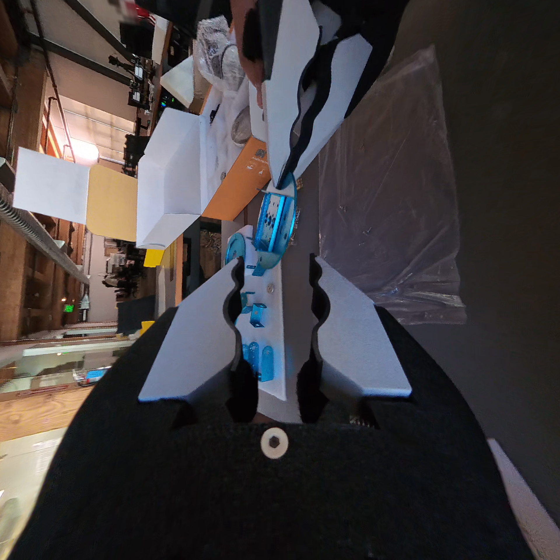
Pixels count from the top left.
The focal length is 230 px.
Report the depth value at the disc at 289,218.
0.163 m

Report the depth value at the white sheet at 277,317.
0.445 m

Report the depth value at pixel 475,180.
0.209 m

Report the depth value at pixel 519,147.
0.187 m

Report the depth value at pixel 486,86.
0.207 m

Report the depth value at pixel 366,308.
0.092 m

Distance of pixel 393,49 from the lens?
0.282 m

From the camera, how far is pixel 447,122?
0.230 m

